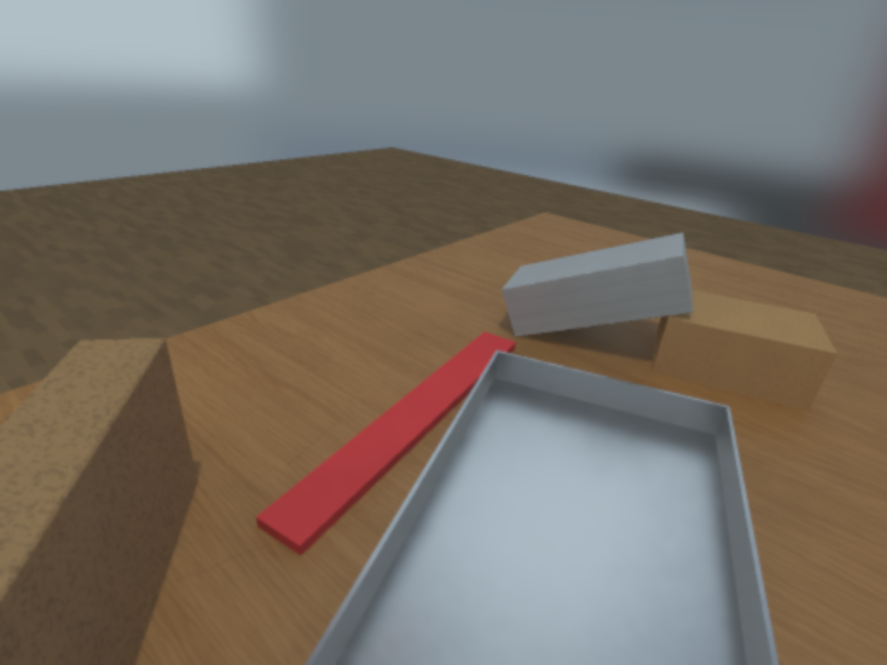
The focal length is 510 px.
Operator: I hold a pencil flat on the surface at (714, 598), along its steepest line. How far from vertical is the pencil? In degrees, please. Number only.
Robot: 90
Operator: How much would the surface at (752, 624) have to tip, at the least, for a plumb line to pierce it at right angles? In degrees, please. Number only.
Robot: 90
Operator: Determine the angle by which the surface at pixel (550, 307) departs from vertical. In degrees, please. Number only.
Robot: 0
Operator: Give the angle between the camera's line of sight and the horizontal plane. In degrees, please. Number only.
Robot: 28
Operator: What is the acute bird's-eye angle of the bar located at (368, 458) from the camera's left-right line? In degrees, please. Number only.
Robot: 58
